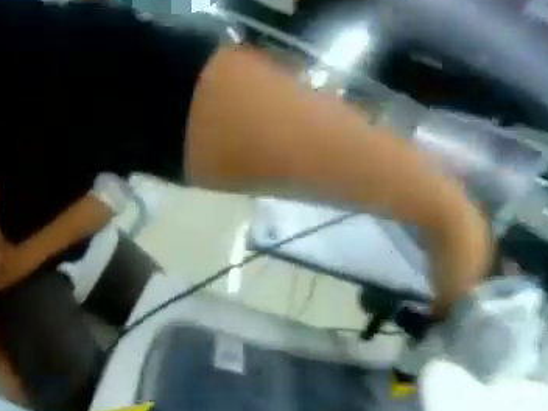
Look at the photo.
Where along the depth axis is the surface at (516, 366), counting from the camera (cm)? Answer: 16.8 cm
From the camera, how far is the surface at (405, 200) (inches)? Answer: 8.6 in
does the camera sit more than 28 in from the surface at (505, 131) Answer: no
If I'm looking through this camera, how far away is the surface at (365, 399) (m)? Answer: 0.329 m
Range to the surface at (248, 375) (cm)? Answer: 30.6 cm
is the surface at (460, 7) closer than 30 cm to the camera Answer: no
